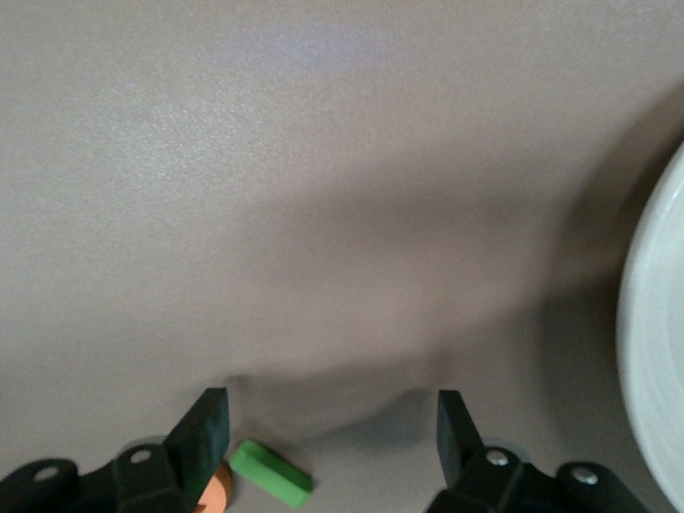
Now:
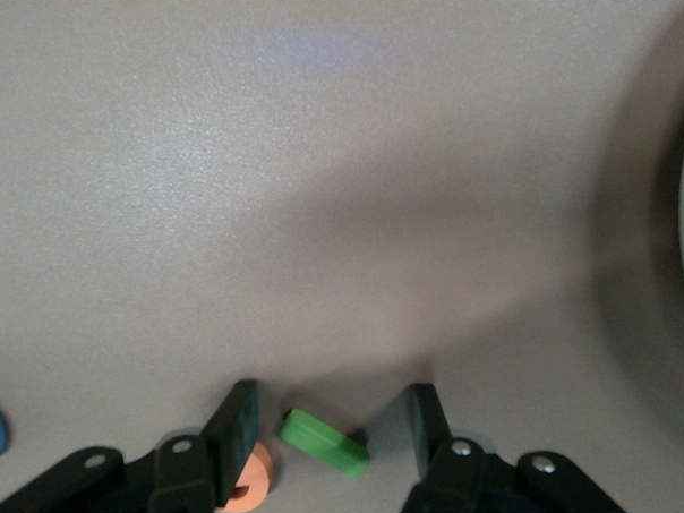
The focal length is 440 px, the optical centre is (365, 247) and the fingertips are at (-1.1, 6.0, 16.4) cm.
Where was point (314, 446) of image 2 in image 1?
[260, 477]
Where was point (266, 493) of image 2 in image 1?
[223, 510]
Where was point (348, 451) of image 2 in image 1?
[292, 481]
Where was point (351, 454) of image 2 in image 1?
[295, 485]
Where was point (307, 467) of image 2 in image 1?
[254, 491]
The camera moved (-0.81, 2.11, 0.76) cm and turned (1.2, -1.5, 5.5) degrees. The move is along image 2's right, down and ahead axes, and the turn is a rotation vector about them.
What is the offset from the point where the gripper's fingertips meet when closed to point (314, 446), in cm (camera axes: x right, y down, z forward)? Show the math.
Match in image 1: (260, 477)
Lens distortion: small
Corrected for the turn = (260, 477) rotated by (-1.2, 1.5, -5.5) degrees = (294, 496)
Parallax in y = 496 - 446 = 50 px
Pixels from centre = 496 - 247 = 249 px
Depth = (focal length * move down - pixels from centre * move ahead) / parallax = (440 * 2.11 - 249 * 0.76) / 50 = (928.4 - 189.24) / 50 = 739.16 / 50 = 14.8 cm
Right of the camera = (x - centre x) * depth / focal length = (314 - 365) * 14.8 / 440 = -1.7 cm
Down from the camera = (y - centre y) * depth / focal length = (446 - 247) * 14.8 / 440 = 6.7 cm
From the fingertips = (right, down, depth) - fingertips = (-1.7, 6.7, 14.8) - (-1.1, 6.0, 16.4) = (-0.6, 0.7, -1.6) cm
Between the fingers? yes
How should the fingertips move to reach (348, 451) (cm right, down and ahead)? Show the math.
Match in image 1: (292, 481)
Lens distortion: small
Corrected for the turn = (292, 481) rotated by (-1.2, 1.5, -5.5) degrees = (326, 498)
Parallax in y = 498 - 451 = 47 px
Pixels from centre = 498 - 247 = 251 px
Depth = (focal length * move down - pixels from centre * move ahead) / parallax = (440 * 2.11 - 251 * 0.76) / 47 = (928.4 - 190.76) / 47 = 737.64 / 47 = 15.7 cm
Right of the camera = (x - centre x) * depth / focal length = (348 - 365) * 15.7 / 440 = -0.6 cm
Down from the camera = (y - centre y) * depth / focal length = (451 - 247) * 15.7 / 440 = 7.3 cm
From the fingertips = (right, down, depth) - fingertips = (-0.6, 7.3, 15.7) - (-1.1, 6.0, 16.4) = (0.5, 1.3, -0.7) cm
Between the fingers? maybe
